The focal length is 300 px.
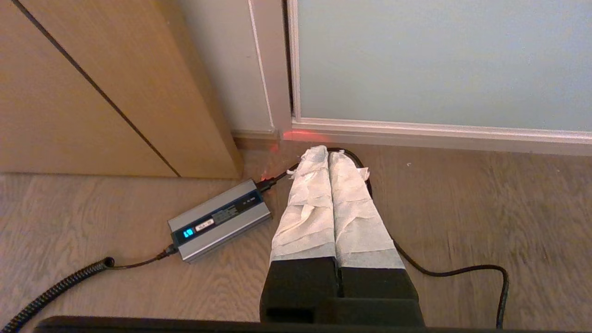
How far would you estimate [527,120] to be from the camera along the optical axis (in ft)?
2.363

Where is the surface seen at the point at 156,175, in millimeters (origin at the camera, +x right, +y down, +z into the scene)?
(-362, 18, 777)

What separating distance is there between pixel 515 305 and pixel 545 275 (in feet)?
0.351

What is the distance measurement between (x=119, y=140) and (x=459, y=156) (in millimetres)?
838

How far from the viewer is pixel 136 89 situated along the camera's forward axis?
46.9 cm

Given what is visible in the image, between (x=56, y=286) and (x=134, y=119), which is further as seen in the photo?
(x=56, y=286)

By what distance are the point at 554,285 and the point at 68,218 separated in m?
1.186

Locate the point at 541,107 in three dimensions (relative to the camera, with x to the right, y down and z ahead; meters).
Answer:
(0.553, -0.138, 0.671)

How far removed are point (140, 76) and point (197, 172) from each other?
0.342m

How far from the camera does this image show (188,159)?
687 mm

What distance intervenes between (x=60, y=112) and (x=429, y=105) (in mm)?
748

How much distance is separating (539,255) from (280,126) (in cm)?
69.8

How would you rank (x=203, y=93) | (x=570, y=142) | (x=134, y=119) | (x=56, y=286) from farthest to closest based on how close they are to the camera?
(x=570, y=142) > (x=56, y=286) > (x=134, y=119) > (x=203, y=93)

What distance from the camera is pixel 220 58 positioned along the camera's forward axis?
0.565 metres

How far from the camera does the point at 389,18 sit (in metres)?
0.501

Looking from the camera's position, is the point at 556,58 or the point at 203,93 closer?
the point at 203,93

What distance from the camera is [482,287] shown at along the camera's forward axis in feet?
2.216

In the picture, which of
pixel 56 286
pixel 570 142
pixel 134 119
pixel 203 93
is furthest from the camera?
pixel 570 142

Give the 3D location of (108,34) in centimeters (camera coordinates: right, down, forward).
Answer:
(-23.5, -16.9, 37.6)

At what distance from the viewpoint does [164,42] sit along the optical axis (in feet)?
1.257

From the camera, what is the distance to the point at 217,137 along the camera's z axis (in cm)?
59.4

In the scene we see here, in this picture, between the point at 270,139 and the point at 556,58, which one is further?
the point at 270,139

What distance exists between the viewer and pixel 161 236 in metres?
0.743
